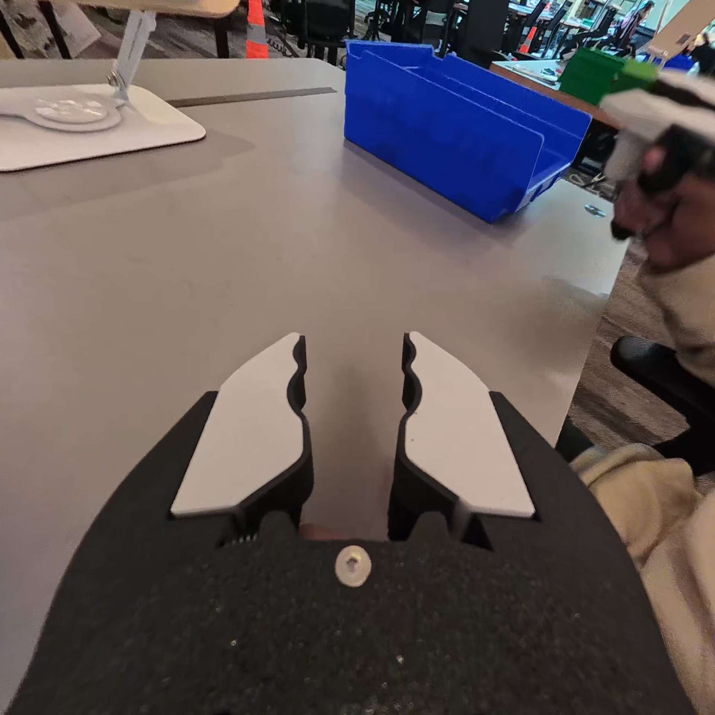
how far away is the surface at (31, 321) from the camera in this shot
I need it in m. Round it. Answer in JSON.
Answer: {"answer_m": 0.19}
Please give distance of the surface at (42, 593) from the surface at (31, 321). I need it in m. Round it. Answer in JSON.
Answer: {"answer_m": 0.16}
Determine the distance from the surface at (683, 101) to the surface at (552, 432). I need it in m. Round it. Answer in JSON.
Answer: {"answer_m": 0.30}
Please report the distance between the lens and the surface at (652, 50). I need it in m. Round it. Answer in JSON.
Answer: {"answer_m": 1.62}
Estimate how far from the lens the surface at (444, 335) is. I need it in m. Round it. Answer in JSON.
Answer: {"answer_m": 0.26}
